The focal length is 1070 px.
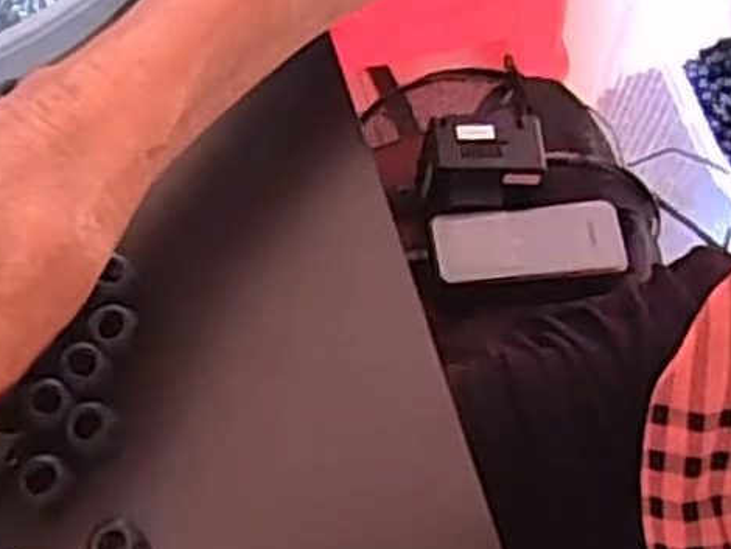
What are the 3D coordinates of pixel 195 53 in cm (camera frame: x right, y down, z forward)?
(-4.1, -5.3, 25.4)

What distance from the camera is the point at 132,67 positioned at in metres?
0.244

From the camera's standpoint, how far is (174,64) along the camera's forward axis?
250mm

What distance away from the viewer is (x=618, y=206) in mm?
784

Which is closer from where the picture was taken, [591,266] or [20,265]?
[20,265]

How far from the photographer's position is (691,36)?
126.2 cm

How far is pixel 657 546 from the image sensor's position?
17.10 inches

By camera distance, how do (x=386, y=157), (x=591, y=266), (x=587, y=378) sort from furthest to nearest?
(x=386, y=157) → (x=591, y=266) → (x=587, y=378)

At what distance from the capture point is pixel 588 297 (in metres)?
0.759

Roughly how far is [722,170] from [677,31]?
41.4 cm

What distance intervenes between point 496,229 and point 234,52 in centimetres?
48.4

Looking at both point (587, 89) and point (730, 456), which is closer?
point (730, 456)

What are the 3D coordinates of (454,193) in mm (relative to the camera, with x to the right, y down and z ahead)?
(62, -56, 746)

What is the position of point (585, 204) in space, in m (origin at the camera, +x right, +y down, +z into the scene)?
(0.155, -0.049, 0.757)

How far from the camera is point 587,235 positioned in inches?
29.38

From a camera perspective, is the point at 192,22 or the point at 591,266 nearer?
the point at 192,22

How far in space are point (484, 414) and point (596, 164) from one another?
0.344 metres

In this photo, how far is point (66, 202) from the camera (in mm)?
226

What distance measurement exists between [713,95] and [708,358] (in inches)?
33.55

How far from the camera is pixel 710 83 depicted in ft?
4.108

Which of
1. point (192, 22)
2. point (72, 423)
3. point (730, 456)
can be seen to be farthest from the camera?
point (730, 456)

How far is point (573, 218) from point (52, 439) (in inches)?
20.67

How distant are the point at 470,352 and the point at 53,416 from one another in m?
0.508
